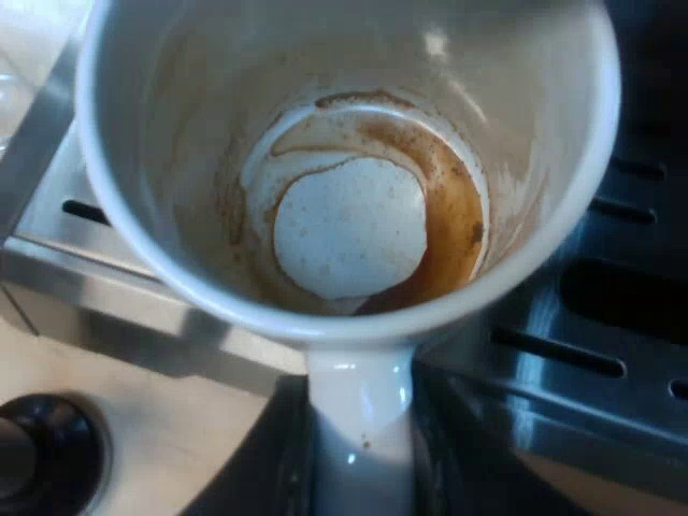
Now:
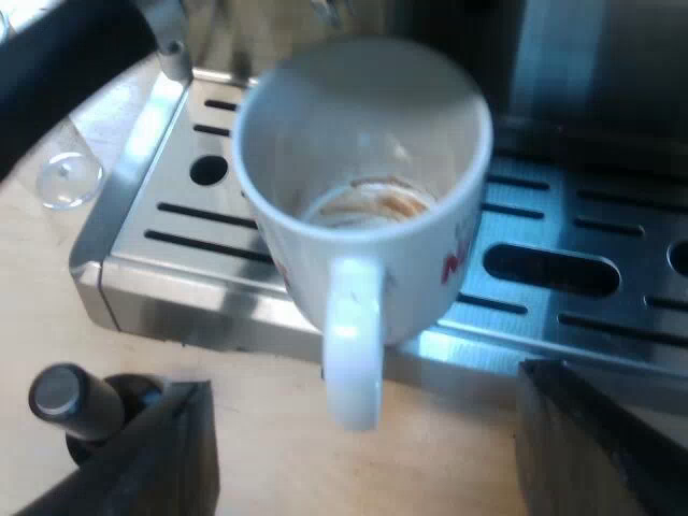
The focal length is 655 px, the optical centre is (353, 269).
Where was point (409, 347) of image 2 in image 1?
hidden
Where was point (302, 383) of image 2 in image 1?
hidden
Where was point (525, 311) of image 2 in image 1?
[624, 372]
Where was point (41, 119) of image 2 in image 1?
out of view
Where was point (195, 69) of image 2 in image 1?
out of view
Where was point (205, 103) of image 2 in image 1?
hidden
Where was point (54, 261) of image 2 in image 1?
out of view
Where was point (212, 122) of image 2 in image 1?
hidden
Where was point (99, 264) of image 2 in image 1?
[1, 250]
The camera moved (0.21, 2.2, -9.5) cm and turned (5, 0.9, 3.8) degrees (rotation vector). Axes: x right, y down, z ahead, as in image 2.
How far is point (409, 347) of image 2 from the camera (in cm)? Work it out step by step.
Same point in image 1: hidden, so can't triangulate
Depth ~ 27.5 cm
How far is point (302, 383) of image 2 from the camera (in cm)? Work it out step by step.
Same point in image 1: hidden, so can't triangulate
Depth ~ 32.6 cm
